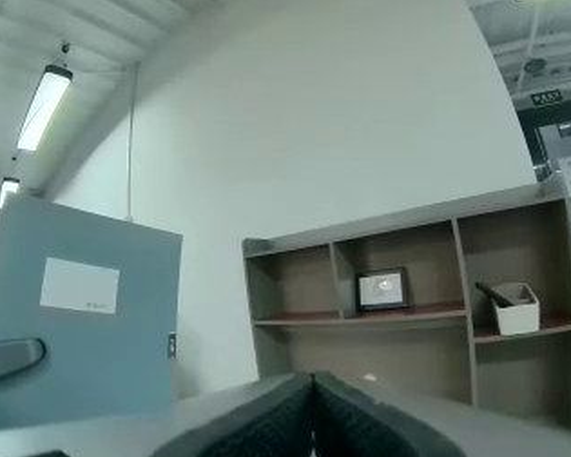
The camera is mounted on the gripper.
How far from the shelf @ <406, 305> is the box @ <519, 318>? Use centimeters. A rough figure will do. approximately 28 centimeters
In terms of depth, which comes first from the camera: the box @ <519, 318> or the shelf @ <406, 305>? the box
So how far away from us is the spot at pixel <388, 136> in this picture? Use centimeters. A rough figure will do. approximately 76 centimeters
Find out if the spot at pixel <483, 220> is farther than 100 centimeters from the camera no
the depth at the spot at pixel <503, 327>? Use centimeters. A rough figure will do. approximately 44 centimeters
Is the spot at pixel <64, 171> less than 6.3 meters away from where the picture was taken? yes
